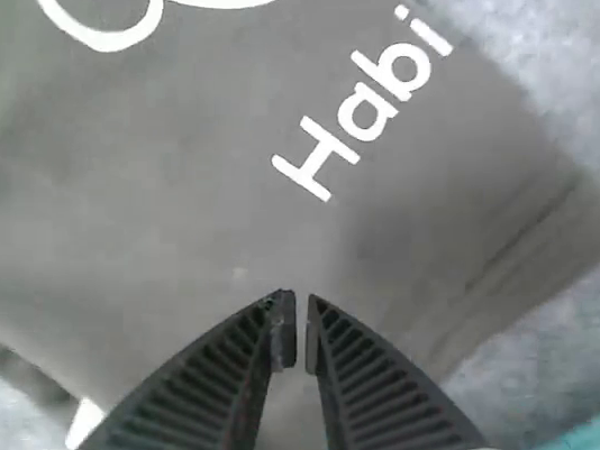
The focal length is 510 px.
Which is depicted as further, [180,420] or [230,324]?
[230,324]

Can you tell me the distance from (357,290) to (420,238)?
26 mm

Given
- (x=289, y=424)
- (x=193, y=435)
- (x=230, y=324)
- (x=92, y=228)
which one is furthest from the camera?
(x=289, y=424)

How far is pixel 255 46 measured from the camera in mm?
139

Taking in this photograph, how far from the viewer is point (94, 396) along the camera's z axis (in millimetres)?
176

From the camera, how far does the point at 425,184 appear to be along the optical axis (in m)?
0.152

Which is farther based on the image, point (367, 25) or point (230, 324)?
point (367, 25)

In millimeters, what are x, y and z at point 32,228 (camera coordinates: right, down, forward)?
(-79, 1, 156)

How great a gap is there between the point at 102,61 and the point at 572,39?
129 millimetres

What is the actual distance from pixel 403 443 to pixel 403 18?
10.8 cm

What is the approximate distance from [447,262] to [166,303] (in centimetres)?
9.1

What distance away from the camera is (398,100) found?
0.144 m

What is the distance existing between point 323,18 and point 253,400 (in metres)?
0.098

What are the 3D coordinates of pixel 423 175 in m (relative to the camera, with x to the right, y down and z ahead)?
(0.037, -0.015, 0.151)

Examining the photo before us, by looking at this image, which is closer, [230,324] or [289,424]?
[230,324]

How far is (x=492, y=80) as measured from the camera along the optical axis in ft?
0.465

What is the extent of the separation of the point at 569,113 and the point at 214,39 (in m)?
0.104

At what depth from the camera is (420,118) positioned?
14.5 centimetres

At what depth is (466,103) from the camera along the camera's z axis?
144 millimetres

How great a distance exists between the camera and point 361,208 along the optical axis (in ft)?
0.505

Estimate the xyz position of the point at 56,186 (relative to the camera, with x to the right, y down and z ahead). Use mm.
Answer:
(-70, -11, 152)

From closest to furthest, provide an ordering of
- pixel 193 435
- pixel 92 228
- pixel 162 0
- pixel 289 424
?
pixel 193 435 → pixel 162 0 → pixel 92 228 → pixel 289 424

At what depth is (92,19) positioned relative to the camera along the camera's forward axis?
5.41 inches
